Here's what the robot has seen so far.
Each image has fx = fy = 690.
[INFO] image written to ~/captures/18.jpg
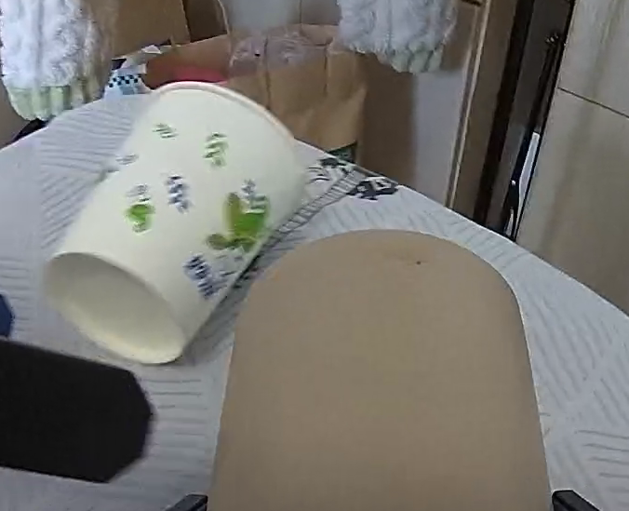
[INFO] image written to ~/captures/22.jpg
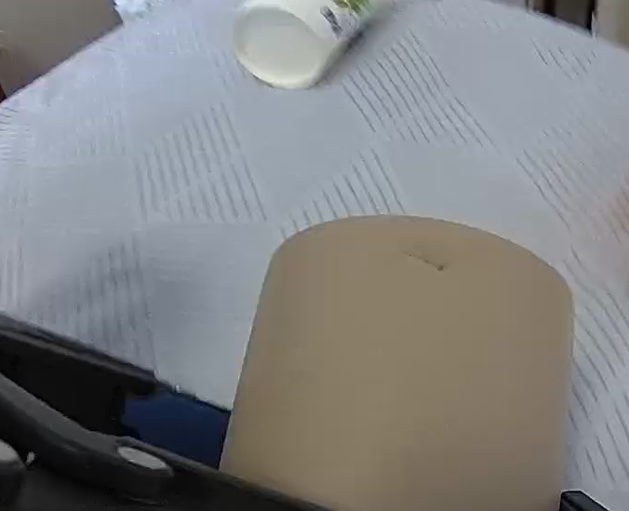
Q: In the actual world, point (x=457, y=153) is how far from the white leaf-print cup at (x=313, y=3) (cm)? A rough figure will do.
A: That's roughly 11 centimetres.
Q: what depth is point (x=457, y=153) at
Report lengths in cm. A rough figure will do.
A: Around 30 centimetres.
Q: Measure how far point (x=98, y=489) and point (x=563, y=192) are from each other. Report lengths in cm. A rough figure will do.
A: Roughly 24 centimetres.
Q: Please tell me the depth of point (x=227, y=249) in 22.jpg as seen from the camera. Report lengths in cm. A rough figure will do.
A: That's 28 centimetres.
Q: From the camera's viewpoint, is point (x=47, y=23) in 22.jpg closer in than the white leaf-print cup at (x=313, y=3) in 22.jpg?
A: No.
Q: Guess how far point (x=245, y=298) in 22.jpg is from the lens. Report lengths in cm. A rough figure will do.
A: 26 centimetres or so.
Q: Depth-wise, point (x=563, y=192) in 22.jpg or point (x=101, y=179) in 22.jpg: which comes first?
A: That would be point (x=563, y=192) in 22.jpg.
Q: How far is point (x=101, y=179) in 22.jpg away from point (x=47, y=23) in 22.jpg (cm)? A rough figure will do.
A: They're about 126 centimetres apart.
